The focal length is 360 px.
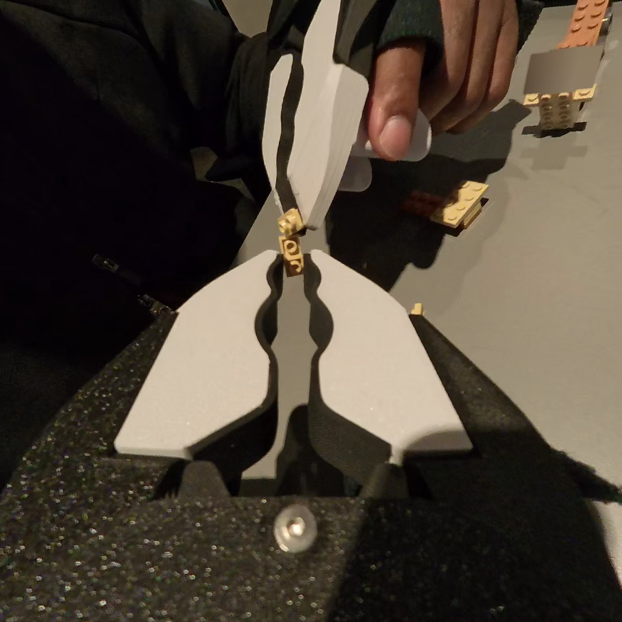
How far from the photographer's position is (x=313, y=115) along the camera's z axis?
0.399 ft

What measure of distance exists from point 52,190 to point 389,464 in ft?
0.909

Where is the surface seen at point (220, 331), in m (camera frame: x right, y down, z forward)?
(-0.023, 0.004, 0.089)

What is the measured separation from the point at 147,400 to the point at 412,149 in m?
0.132

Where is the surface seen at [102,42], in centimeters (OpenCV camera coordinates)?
(-16.2, -20.9, 25.3)

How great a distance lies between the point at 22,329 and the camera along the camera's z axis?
0.225 metres

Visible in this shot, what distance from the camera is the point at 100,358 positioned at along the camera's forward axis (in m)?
0.271

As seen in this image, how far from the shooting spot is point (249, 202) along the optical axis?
0.459 metres

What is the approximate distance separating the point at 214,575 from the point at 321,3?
0.572 feet

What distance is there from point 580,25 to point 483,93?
11.6 centimetres

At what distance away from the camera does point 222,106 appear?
0.348 metres

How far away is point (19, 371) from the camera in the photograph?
22.5 centimetres

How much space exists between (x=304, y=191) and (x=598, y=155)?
17.7cm

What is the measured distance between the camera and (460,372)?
0.269ft

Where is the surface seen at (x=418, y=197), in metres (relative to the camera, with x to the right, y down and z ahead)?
(0.069, -0.076, 0.233)

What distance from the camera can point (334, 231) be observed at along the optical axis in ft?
0.845

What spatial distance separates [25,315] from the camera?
226mm

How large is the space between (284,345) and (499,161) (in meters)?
0.177
